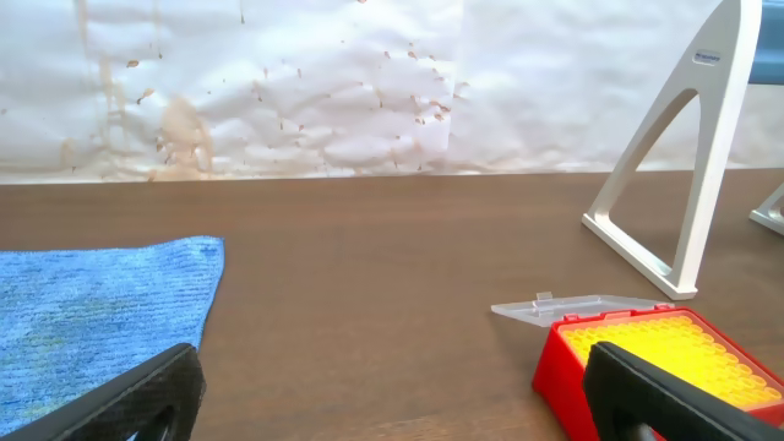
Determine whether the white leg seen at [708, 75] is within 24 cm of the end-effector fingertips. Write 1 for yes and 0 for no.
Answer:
0
